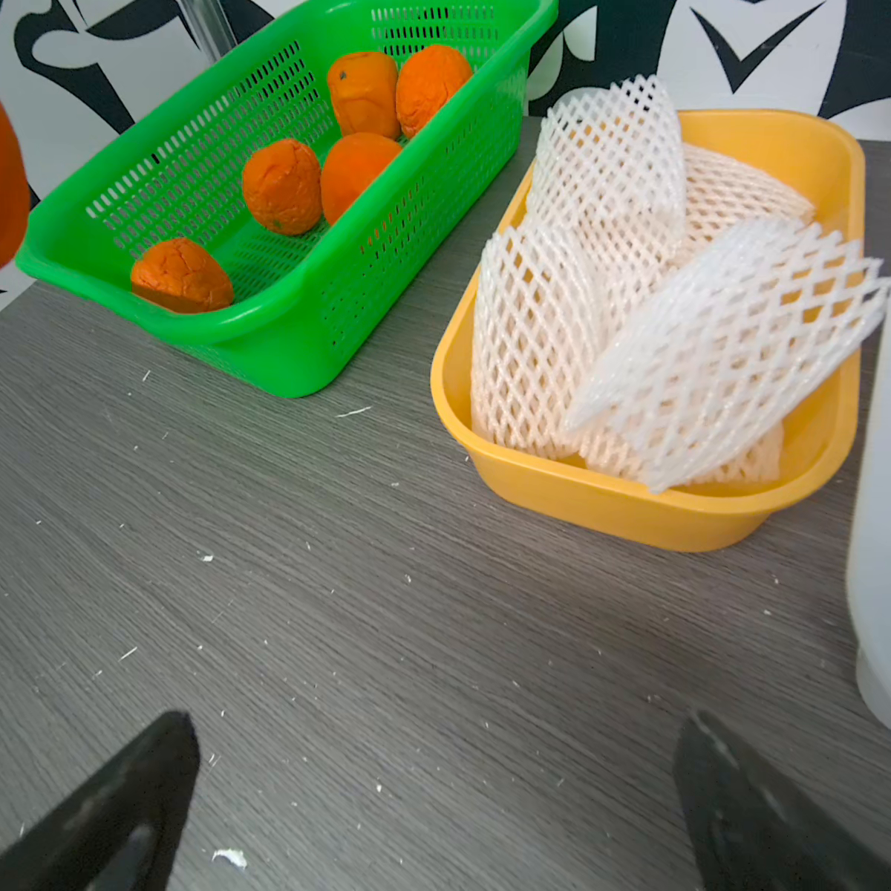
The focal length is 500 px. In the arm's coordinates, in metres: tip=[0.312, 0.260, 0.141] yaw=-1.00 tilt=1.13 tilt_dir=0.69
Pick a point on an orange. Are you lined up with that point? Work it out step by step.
Orange: pixel (278, 174)
Spot straight below the gripper: (523, 797)
Offset right in the picture ≈ -0.144 m
Offset up in the picture ≈ 0.368 m
Picture right, in the arm's axes = (cos(yaw), sin(yaw)) = (cos(-1.00), sin(-1.00)) = (0.540, -0.841)
Picture up, in the arm's axes = (-sin(yaw), cos(yaw)) = (0.841, 0.540)
Move = offset right × picture right + offset up × picture up = -0.144 × (0.540, -0.841) + 0.368 × (0.841, 0.540) = (0.232, 0.320) m
Target = tip + move = (0.312, 0.260) + (0.232, 0.320) = (0.544, 0.580) m
Distance to move = √(0.232² + 0.320²) = 0.395 m
Lined up (within 0.02 m)? 0.395 ≥ 0.02, so no
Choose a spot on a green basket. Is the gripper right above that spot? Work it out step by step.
Green basket: pixel (318, 286)
Spot straight below the gripper: (523, 797)
Offset right in the picture ≈ -0.078 m
Offset up in the picture ≈ 0.204 m
Picture right, in the arm's axes = (cos(yaw), sin(yaw)) = (cos(-1.00), sin(-1.00)) = (0.540, -0.841)
Picture up, in the arm's axes = (-sin(yaw), cos(yaw)) = (0.841, 0.540)
Move = offset right × picture right + offset up × picture up = -0.078 × (0.540, -0.841) + 0.204 × (0.841, 0.540) = (0.129, 0.176) m
Target = tip + move = (0.312, 0.260) + (0.129, 0.176) = (0.441, 0.436) m
Distance to move = √(0.129² + 0.176²) = 0.218 m
Lined up (within 0.02 m)? 0.218 ≥ 0.02, so no
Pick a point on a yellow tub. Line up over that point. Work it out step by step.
Yellow tub: pixel (803, 150)
Spot straight below the gripper: (523, 797)
Offset right in the picture ≈ 0.184 m
Offset up in the picture ≈ 0.270 m
Picture right, in the arm's axes = (cos(yaw), sin(yaw)) = (cos(-1.00), sin(-1.00)) = (0.540, -0.841)
Picture up, in the arm's axes = (-sin(yaw), cos(yaw)) = (0.841, 0.540)
Move = offset right × picture right + offset up × picture up = 0.184 × (0.540, -0.841) + 0.270 × (0.841, 0.540) = (0.326, -0.009) m
Target = tip + move = (0.312, 0.260) + (0.326, -0.009) = (0.638, 0.251) m
Distance to move = √(0.326² + (-0.009)²) = 0.326 m
Lined up before the move (within 0.02 m)? 0.326 ≥ 0.02, so no
